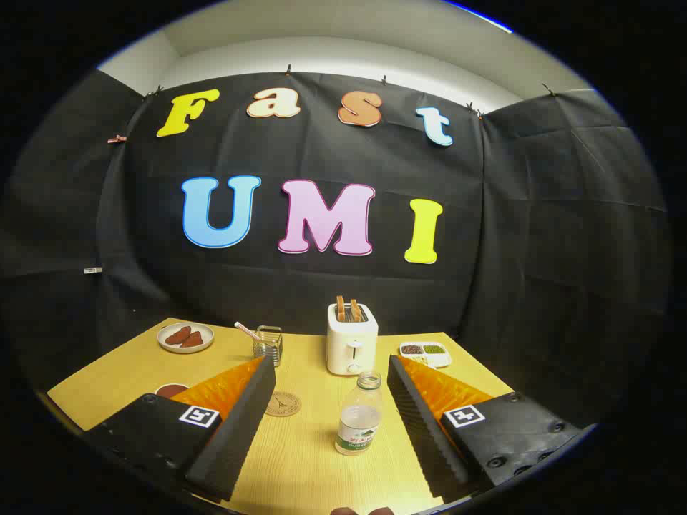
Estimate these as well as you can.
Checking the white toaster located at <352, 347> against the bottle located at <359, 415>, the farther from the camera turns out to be the white toaster.
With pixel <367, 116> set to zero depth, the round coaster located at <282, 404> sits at -18.4 in.
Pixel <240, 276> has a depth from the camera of 31.8 in.
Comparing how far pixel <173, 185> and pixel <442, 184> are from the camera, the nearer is pixel <173, 185>.
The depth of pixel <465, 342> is 38.5 in.
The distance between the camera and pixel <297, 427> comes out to 13.0 in.
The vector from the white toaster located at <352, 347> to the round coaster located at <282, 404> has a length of 9.0 in.
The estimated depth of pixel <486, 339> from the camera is 35.0 in.
